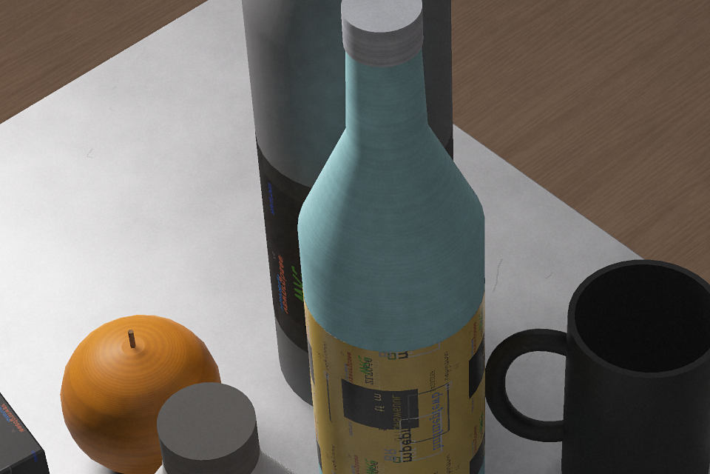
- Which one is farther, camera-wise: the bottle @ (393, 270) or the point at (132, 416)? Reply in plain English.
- The point at (132, 416) sits farther back.
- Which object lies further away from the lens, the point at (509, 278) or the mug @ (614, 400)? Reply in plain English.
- My answer is the point at (509, 278).
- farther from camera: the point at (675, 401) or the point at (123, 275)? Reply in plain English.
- The point at (123, 275) lies farther out.
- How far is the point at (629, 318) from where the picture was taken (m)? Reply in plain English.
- Looks like 0.998m.
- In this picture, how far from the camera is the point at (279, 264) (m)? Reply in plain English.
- It's about 1.006m away.
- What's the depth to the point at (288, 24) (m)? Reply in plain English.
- Its depth is about 0.891m.
